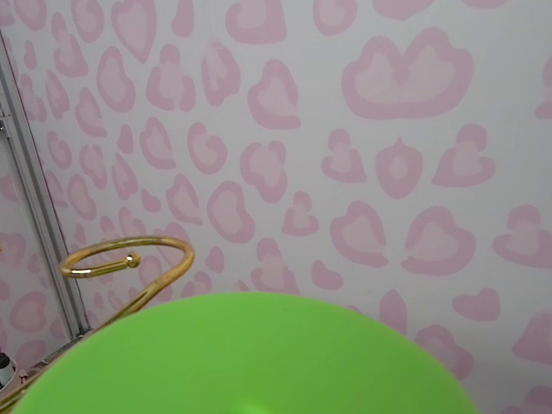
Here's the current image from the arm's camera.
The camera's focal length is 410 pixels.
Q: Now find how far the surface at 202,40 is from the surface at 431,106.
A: Roughly 241 mm in a straight line.
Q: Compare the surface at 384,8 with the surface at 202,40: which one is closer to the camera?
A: The surface at 384,8 is nearer.
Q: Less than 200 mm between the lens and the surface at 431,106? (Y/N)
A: N
